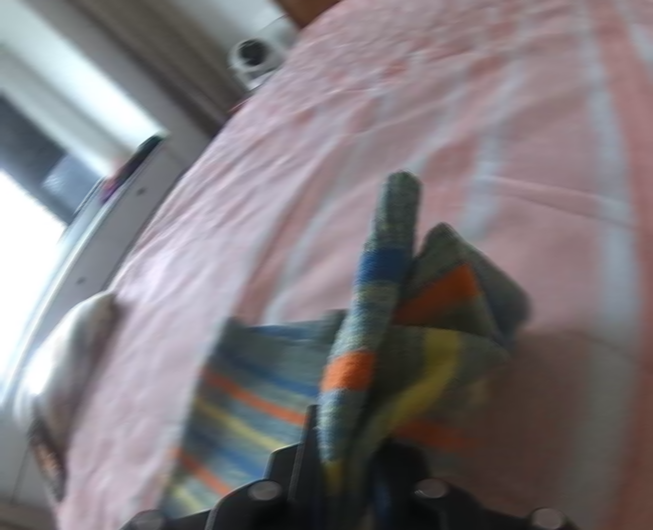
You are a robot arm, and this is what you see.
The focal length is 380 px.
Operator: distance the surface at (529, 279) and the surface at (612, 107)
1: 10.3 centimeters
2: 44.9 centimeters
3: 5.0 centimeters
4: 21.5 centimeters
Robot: 4
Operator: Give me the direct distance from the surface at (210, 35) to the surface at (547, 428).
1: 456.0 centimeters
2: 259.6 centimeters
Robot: 2
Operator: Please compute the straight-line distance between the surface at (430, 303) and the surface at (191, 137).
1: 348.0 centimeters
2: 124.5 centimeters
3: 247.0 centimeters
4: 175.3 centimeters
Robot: 3
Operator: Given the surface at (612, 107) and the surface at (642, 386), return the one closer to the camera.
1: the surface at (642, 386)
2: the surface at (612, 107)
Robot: 1
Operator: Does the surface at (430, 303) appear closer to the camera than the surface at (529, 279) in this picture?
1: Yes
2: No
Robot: 1
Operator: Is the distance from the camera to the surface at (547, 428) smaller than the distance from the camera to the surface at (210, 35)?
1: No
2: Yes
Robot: 2
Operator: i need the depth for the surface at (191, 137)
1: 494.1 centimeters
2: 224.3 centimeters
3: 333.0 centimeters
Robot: 2
